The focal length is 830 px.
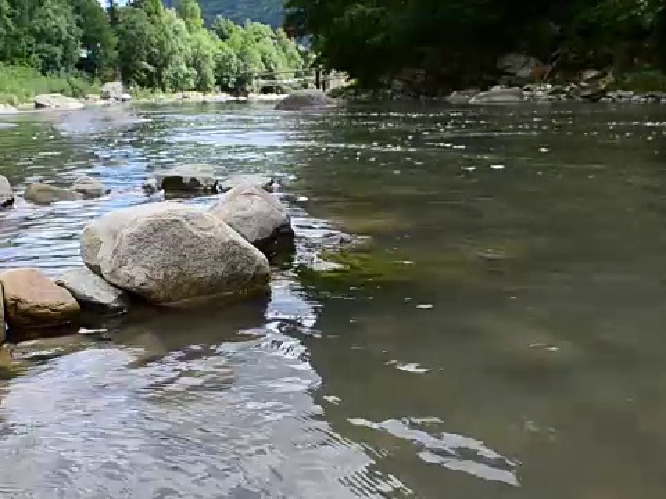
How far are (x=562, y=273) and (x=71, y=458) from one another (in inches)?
123

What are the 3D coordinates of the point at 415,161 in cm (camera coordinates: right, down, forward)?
(108, -116, 1100)

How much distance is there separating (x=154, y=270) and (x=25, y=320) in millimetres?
734

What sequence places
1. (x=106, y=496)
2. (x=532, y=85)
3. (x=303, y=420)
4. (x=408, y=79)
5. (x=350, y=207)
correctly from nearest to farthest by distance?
(x=106, y=496) < (x=303, y=420) < (x=350, y=207) < (x=532, y=85) < (x=408, y=79)

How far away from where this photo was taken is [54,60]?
189ft

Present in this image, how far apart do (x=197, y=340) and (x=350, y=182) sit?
554 cm

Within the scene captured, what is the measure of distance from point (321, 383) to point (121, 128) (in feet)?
63.4

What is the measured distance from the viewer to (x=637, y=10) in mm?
29165

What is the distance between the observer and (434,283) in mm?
4823

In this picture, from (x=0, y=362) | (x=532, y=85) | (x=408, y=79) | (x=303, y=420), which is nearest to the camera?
(x=303, y=420)

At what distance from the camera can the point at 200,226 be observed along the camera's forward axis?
482cm

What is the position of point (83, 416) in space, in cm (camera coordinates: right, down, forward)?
(-94, 63, 313)

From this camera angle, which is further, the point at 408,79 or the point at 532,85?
the point at 408,79

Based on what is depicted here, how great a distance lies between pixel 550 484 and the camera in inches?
99.5

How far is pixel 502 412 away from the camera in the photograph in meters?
3.04

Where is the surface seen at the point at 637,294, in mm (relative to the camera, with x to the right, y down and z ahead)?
(1597, 237, 4427)

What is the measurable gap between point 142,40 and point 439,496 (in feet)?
254

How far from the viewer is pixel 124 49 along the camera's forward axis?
7447cm

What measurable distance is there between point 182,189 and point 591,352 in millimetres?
6009

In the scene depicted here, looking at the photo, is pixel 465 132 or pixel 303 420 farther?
pixel 465 132

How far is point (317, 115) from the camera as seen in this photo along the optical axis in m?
25.0

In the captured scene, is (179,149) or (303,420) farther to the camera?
(179,149)

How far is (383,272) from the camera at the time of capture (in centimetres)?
514
